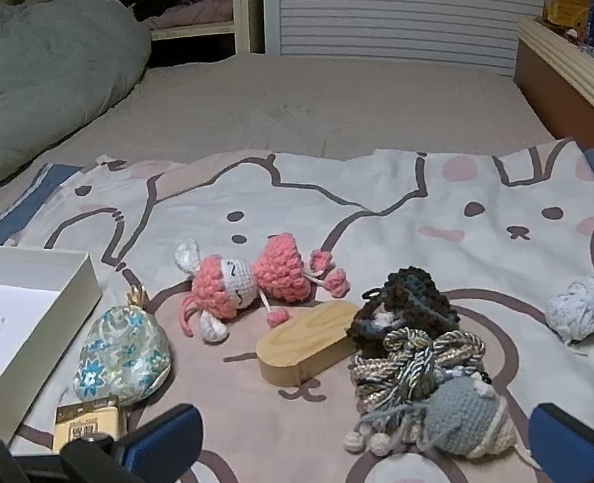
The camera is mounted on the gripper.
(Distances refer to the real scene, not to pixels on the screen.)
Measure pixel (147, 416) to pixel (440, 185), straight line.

417 mm

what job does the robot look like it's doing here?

it looks like it's about to pick up the small items on the bed, maybe to put them in the white box.

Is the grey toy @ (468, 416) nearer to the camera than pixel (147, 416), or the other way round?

The grey toy @ (468, 416)

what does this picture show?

a bed covered with a cartoon animal blanket, with crocheted toys, a wooden block, a small drawstring pouch and an open white box on it, seen from between two dark gripper fingers.

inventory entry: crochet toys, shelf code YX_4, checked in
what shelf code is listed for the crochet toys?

the shelf code listed for the crochet toys is YX_4.

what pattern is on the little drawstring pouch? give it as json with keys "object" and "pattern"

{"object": "drawstring pouch", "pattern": "blue flowers"}

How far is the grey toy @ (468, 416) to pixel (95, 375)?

278 mm

